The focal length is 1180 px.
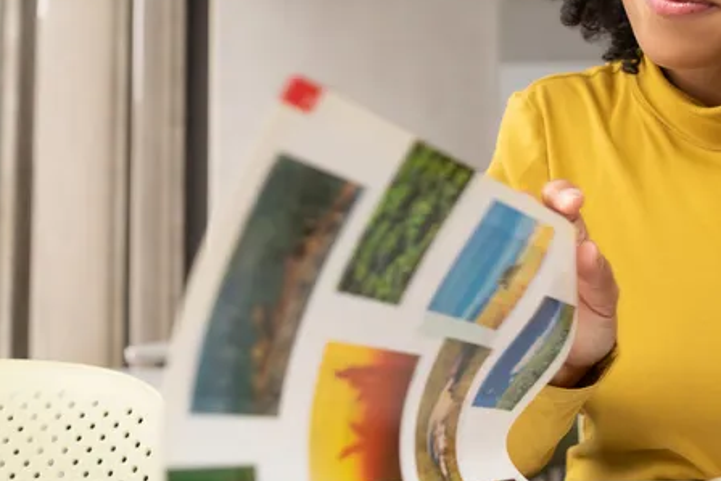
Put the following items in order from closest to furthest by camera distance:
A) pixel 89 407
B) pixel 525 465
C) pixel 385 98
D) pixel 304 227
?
pixel 304 227
pixel 525 465
pixel 89 407
pixel 385 98

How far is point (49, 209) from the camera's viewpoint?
3437 mm

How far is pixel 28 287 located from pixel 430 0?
370cm

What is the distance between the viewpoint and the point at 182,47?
19.8 ft

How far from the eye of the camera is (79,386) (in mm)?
1085

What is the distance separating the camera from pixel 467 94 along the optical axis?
20.1ft

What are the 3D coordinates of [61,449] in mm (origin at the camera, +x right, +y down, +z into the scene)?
(-266, 186, 1076)

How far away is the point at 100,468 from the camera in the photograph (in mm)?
1069

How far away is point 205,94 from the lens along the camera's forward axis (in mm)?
6109

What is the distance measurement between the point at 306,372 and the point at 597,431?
0.66 m

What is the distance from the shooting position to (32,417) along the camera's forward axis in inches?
42.5

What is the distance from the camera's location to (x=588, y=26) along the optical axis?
1.25 m

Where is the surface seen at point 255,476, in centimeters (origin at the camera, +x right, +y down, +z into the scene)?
(-3, 8, 39)

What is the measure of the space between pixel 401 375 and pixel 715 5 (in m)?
0.57

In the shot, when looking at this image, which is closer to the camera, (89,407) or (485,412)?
(485,412)

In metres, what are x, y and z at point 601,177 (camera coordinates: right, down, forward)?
(0.21, -0.06, 1.05)

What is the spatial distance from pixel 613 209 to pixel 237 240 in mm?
732

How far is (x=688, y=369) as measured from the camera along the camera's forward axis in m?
0.96

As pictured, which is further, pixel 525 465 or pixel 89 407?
pixel 89 407

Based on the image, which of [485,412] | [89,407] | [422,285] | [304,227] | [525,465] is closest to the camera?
[304,227]

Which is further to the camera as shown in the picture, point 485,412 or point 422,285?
point 485,412

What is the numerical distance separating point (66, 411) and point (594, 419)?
47cm

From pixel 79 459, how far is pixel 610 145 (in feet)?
1.81
